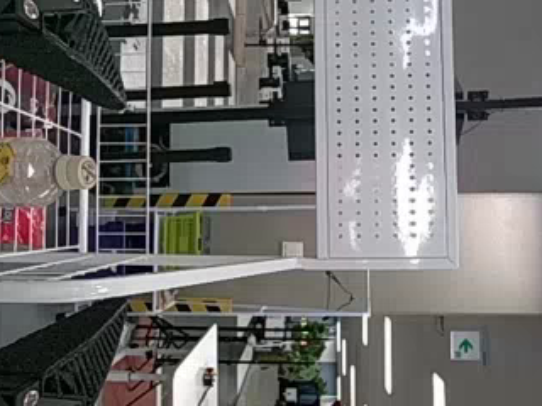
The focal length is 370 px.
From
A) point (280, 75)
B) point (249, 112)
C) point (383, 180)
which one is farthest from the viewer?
point (280, 75)

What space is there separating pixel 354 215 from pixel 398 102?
17.2 centimetres

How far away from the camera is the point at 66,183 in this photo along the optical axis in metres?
0.323

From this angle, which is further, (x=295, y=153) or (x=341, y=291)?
(x=341, y=291)

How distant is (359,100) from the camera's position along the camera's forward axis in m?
0.517

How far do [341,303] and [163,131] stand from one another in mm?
1501

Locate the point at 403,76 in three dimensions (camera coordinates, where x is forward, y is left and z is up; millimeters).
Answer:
(515, -188, 178)

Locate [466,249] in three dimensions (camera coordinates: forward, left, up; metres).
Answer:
(2.067, -1.108, -0.263)

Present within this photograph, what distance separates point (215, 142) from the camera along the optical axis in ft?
7.447

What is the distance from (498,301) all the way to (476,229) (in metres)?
0.420

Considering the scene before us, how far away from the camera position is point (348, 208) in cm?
51.3

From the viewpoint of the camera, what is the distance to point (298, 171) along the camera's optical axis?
222.9cm

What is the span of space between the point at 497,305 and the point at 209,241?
66.08 inches

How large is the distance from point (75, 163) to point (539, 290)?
2432mm

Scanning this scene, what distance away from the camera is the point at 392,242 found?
20.01 inches

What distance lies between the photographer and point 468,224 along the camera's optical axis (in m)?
2.077

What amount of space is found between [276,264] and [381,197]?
175 millimetres

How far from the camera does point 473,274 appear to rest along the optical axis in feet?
6.737

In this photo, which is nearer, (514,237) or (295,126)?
(295,126)

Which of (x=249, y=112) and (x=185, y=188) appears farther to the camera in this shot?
(x=185, y=188)

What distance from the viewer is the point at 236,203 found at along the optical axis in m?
2.250

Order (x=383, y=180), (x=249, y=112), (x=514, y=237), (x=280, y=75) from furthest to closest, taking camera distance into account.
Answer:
1. (x=280, y=75)
2. (x=514, y=237)
3. (x=249, y=112)
4. (x=383, y=180)

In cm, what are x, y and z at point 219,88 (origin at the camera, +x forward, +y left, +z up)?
(174.6, 24.5, 54.4)
